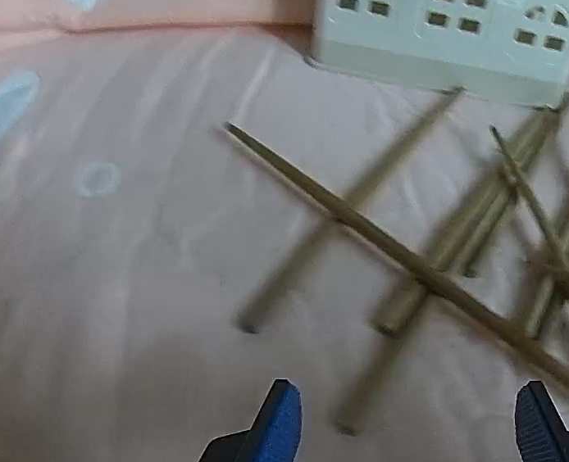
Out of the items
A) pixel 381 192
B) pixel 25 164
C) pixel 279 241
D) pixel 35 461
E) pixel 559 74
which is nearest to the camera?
pixel 35 461

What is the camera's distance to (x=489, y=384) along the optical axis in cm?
17.6

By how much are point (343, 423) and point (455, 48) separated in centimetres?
25.9

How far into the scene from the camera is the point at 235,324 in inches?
7.87

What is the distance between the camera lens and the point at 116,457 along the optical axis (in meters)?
0.161

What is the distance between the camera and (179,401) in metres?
0.176

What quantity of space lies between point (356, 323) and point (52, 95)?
28.5 centimetres

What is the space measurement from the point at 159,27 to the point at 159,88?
111mm

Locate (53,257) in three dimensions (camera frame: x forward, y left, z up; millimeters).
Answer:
(228, 114, -11)

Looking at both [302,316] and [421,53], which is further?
[421,53]

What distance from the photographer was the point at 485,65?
0.316 meters

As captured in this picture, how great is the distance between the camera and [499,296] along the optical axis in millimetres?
206

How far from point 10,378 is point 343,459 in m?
0.138

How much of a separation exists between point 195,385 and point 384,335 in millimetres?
76

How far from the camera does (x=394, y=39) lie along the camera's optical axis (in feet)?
1.060

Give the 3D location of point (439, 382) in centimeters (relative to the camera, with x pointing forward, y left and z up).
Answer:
(17.8, -5.7, -5.7)

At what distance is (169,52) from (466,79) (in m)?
0.226

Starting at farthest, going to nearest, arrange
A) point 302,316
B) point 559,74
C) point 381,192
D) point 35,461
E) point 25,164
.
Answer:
point 559,74, point 25,164, point 381,192, point 302,316, point 35,461

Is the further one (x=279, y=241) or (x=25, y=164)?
(x=25, y=164)

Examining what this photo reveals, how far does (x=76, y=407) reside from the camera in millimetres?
174

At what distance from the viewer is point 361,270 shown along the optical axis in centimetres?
21.8

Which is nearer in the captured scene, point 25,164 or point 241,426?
point 241,426

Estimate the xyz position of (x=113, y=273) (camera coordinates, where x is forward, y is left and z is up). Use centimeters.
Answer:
(22.0, 7.8, -1.8)
